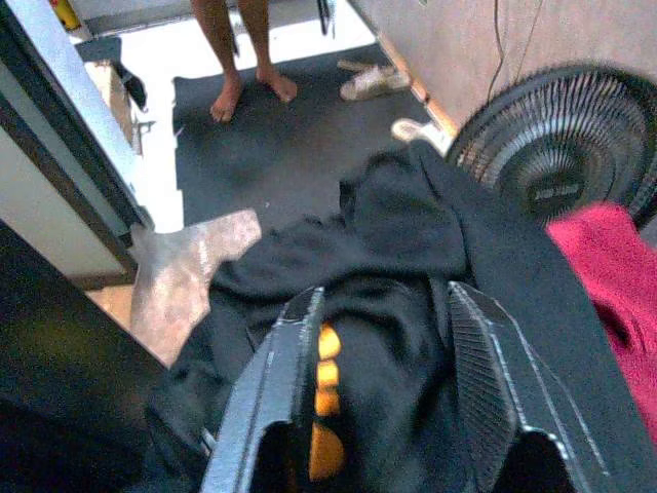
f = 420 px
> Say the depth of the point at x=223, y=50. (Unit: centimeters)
131.0 centimetres
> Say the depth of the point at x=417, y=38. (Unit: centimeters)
126.0 centimetres
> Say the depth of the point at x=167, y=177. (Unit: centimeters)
119.7 centimetres
